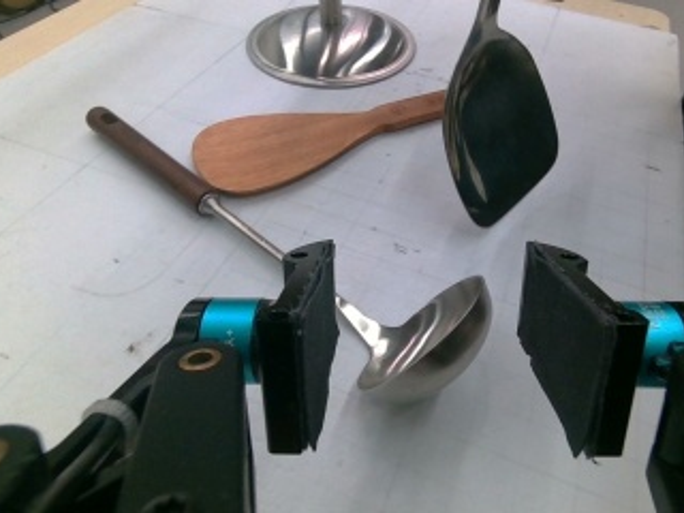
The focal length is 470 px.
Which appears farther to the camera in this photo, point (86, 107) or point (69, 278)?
point (86, 107)

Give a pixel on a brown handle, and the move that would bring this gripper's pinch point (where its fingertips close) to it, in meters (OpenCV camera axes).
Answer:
(146,159), offset (-0.140, -0.068, 0.186)

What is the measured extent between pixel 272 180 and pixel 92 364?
139mm

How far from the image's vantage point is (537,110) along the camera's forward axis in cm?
23.9

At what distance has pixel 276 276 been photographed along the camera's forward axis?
0.257 meters

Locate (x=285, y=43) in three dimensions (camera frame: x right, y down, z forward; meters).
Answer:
(-0.048, -0.184, 0.407)

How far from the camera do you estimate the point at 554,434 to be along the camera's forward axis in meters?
0.198

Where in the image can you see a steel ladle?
(428, 340)

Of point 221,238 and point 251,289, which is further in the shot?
point 221,238

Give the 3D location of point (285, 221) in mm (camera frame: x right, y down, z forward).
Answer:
(-33, -21, 283)

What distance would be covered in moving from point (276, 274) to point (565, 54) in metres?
0.349

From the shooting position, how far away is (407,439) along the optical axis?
0.656 feet

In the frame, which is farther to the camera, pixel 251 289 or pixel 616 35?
pixel 616 35

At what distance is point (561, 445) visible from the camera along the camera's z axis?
0.639ft

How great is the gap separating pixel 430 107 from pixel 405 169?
6.6 cm

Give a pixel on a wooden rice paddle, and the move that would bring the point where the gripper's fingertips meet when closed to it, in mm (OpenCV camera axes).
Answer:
(285, 148), offset (-57, -80, 203)

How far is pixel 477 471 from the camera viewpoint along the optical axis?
190 mm

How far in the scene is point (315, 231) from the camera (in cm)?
27.6

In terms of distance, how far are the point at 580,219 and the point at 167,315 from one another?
0.247m

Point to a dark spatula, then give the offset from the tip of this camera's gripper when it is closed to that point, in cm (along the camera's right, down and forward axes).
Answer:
(501, 120), offset (6.4, -7.9, 12.6)

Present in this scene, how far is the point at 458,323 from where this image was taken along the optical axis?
0.180m
